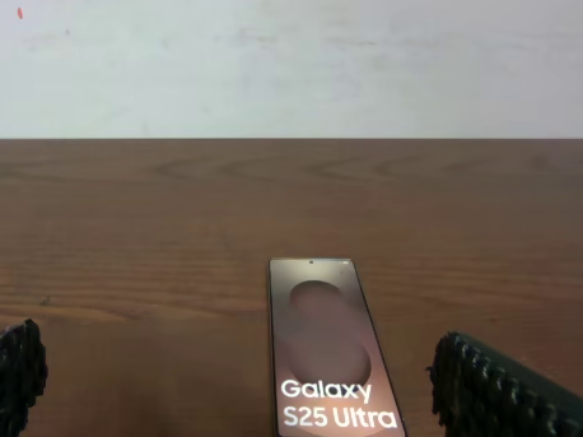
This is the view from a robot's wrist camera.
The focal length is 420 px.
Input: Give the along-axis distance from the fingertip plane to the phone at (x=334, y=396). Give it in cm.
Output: 10.8 centimeters
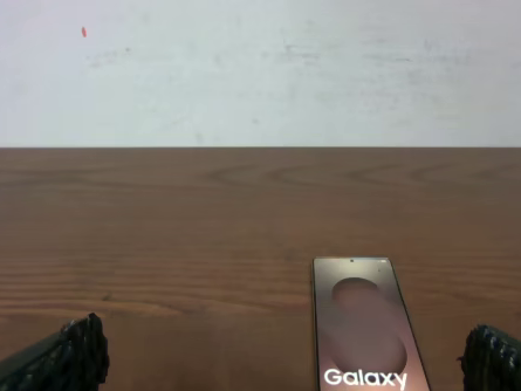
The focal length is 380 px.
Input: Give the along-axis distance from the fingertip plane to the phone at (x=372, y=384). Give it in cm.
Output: 10.8 centimeters
